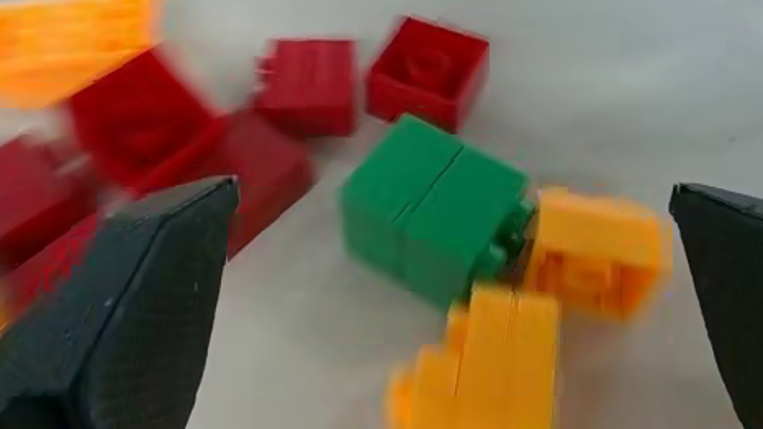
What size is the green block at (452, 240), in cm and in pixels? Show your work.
Real size ≈ 4.2 cm
Edges: (409, 287), (519, 170)
Size in the image = sqrt((519 - 409)^2 + (287 - 170)^2) = 161 px
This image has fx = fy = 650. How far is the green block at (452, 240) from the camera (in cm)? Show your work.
Distance from the camera = focal length * real size / size in the image = 650 * 4.2 / 161 = 17.0 cm
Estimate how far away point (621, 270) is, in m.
0.151
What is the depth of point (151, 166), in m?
0.171
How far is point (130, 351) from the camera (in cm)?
6.4
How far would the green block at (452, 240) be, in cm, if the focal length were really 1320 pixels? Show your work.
Distance from the camera = focal length * real size / size in the image = 1320 * 4.2 / 161 = 34.4 cm
